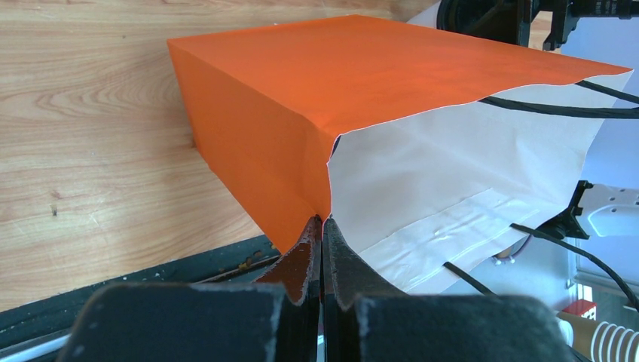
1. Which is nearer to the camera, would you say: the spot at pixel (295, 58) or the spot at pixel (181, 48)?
the spot at pixel (295, 58)
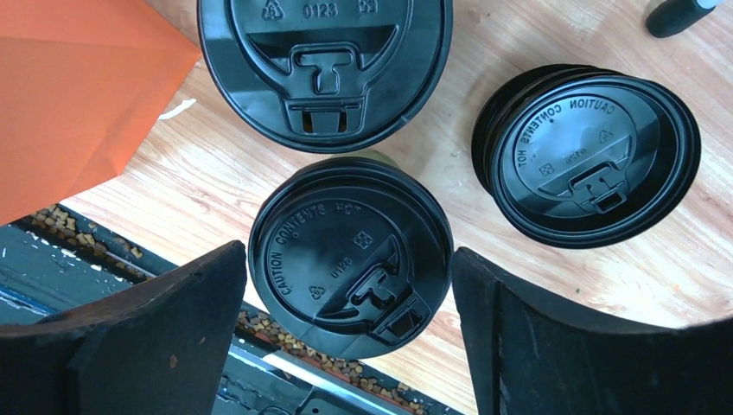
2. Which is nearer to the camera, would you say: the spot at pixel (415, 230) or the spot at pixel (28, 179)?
the spot at pixel (415, 230)
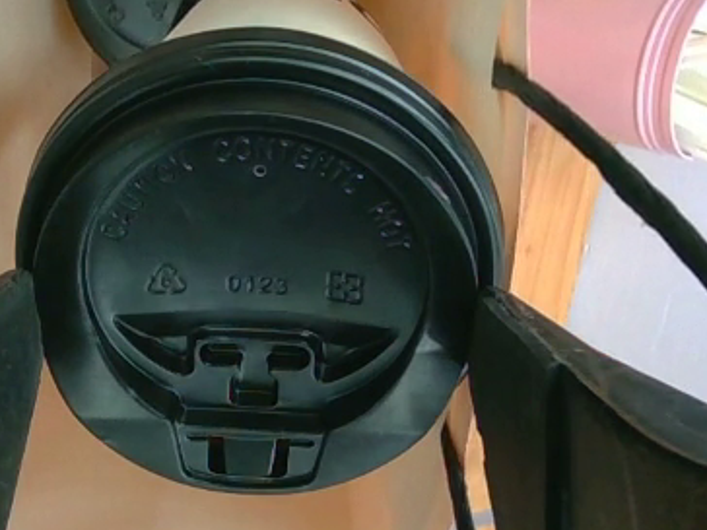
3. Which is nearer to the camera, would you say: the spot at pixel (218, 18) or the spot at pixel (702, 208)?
the spot at pixel (218, 18)
